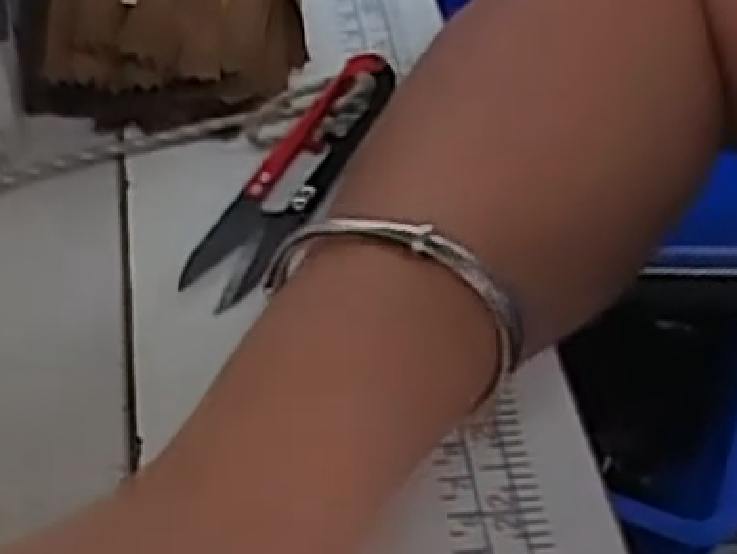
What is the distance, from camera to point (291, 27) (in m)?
0.408

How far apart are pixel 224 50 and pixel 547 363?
0.145 metres

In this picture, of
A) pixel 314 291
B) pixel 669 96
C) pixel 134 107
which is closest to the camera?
pixel 314 291

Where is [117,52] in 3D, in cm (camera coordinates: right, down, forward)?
(-7.6, -6.8, 36.7)

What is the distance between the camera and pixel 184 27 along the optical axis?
0.376 m

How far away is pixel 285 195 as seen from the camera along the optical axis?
36.0cm

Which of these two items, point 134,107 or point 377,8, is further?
point 377,8

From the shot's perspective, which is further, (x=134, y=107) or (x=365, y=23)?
(x=365, y=23)

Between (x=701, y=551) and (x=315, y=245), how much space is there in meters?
0.583

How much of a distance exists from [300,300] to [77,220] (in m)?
0.109

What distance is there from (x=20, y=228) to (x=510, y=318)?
0.496ft

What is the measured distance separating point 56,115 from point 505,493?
185 mm

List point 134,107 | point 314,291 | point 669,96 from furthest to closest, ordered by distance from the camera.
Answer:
1. point 134,107
2. point 669,96
3. point 314,291

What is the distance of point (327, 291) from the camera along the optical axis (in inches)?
10.62

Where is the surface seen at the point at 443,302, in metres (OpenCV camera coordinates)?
(0.016, 0.005, 0.270)

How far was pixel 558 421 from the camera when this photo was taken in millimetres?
316

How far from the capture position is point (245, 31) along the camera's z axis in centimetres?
39.6

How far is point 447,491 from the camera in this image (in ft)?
0.985

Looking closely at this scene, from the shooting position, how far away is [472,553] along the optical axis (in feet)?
0.953

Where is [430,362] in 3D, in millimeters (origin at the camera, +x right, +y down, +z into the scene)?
(13, 18, 266)

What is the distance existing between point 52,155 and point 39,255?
0.113 feet

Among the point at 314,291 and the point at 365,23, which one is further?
the point at 365,23

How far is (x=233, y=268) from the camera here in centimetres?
34.2
